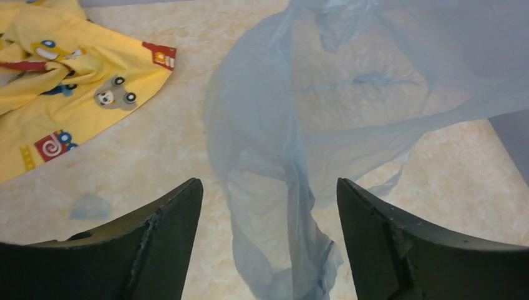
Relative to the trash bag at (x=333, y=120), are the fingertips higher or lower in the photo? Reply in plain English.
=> The fingertips are lower in the photo.
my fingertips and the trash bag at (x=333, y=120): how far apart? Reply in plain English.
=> The straight-line distance between the gripper tips and the trash bag is 415 mm.
